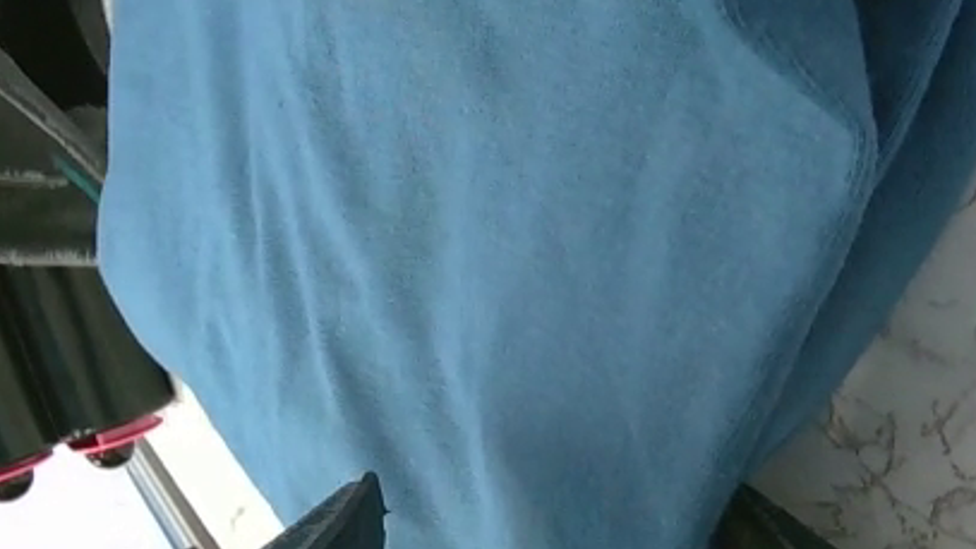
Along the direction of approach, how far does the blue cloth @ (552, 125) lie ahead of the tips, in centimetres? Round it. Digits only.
2
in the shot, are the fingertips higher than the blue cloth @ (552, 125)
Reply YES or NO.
NO
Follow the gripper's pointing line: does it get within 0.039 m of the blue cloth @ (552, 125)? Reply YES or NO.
NO
